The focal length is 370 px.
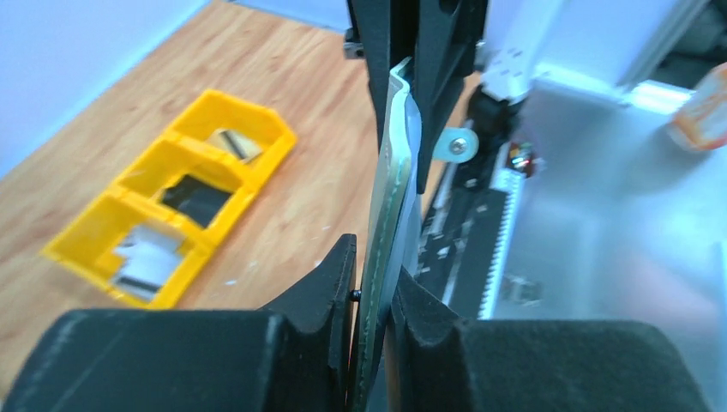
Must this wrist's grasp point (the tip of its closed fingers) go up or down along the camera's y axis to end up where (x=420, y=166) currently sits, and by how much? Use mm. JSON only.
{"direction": "up", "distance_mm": 38}

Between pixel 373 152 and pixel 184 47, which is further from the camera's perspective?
pixel 184 47

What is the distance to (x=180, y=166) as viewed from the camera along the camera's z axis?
0.644m

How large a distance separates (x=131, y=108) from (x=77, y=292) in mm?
381

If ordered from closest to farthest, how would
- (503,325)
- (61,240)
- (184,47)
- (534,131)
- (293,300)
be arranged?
(503,325) → (293,300) → (61,240) → (534,131) → (184,47)

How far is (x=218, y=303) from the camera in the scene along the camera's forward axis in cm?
53.6

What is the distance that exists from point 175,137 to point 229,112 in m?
0.113

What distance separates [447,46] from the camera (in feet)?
0.512

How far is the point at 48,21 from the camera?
0.642 meters

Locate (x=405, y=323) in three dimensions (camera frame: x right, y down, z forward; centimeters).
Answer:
(0.7, 2.4, 7.7)

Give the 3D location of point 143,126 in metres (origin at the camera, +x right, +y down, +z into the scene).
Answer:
(-0.438, -0.161, 0.709)

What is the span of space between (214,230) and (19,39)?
0.480 m

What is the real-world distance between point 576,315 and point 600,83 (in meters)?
0.537

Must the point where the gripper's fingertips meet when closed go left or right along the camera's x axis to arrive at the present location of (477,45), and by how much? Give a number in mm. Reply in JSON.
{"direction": "right", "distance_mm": 59}

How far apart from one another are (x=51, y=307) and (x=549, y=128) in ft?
2.944

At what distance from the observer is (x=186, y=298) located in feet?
1.769

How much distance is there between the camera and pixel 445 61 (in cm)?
16.7

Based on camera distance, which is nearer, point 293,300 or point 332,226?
point 293,300

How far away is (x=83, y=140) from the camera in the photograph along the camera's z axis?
2.258ft

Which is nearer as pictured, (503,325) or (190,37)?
(503,325)

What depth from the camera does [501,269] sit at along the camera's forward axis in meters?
0.573

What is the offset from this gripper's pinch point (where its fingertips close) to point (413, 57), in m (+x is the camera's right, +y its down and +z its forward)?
(0.020, -0.088, 0.018)

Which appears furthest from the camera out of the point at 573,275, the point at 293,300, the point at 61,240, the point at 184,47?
the point at 184,47

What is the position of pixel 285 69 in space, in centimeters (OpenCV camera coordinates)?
(-18.4, -30.7, 80.5)

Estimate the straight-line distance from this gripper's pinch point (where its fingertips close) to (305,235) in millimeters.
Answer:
459

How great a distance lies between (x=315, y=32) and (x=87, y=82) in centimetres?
49.2

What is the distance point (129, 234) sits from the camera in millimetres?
582
